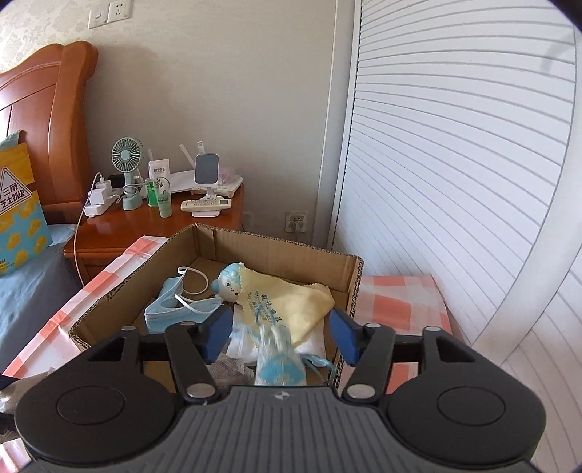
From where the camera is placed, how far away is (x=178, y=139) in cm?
80.6

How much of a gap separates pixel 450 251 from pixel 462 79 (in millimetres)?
270

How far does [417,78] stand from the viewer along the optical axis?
394 millimetres

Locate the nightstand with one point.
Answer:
(145, 233)

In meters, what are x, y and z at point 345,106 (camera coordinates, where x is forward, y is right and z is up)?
(0.775, 0.200, 0.460)

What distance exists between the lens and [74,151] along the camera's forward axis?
584 mm

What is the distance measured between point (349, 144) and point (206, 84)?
19.43 inches

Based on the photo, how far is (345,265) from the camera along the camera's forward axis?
346 mm

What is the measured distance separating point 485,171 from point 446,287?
19.3 cm

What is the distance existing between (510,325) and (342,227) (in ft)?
2.38

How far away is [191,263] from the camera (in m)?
0.40

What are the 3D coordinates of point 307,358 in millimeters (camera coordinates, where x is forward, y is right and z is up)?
(250, 24, -107)

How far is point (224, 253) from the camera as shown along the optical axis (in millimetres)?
396

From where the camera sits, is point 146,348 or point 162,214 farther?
point 162,214

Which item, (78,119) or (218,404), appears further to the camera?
(78,119)

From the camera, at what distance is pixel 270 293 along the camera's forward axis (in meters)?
0.34

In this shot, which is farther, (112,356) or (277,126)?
(277,126)

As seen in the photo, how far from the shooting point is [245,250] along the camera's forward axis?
38.1 centimetres
